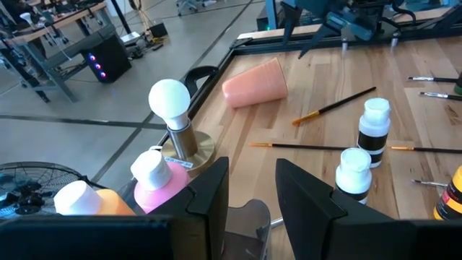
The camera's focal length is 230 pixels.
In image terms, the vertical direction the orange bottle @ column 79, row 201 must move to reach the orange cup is up.
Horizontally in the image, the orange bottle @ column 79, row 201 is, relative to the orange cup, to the left.
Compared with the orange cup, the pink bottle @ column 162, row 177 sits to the left in the photo.
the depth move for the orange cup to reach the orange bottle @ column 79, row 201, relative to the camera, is closer
